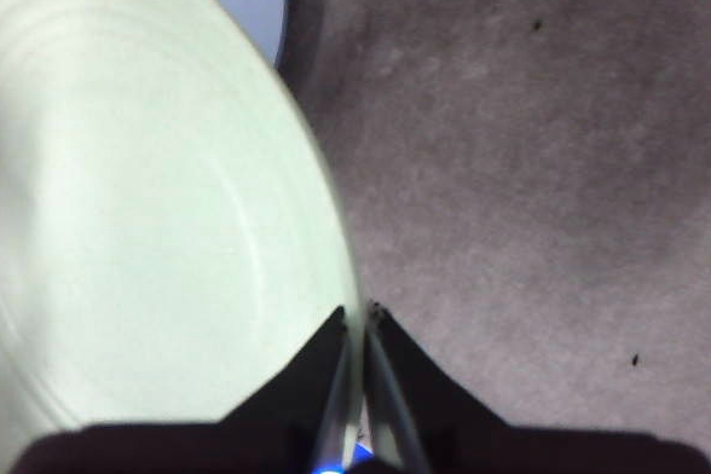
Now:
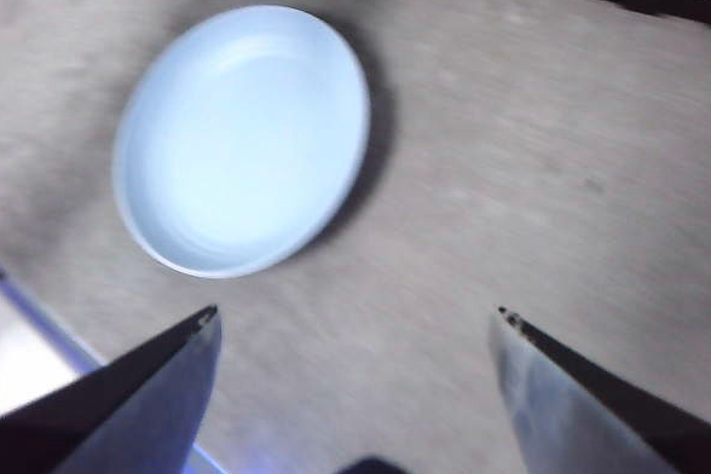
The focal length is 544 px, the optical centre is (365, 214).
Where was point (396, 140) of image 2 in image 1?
out of view
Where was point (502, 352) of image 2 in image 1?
on the gripper
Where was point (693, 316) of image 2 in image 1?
[637, 164]
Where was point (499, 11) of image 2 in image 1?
out of view
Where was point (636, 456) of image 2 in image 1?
on the gripper
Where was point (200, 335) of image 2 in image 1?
on the gripper
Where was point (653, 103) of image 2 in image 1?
out of view
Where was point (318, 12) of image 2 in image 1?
out of view
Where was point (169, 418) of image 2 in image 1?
on the gripper
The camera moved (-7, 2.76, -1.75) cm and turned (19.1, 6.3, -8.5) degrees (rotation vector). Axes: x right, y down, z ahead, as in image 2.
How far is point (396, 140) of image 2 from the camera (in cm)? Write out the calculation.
Same point in image 1: out of view, so can't triangulate
Depth by eye ≈ 35.9 cm
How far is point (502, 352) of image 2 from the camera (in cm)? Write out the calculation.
Same point in image 1: it moves with the camera, so can't triangulate
Depth by eye ≈ 12.4 cm
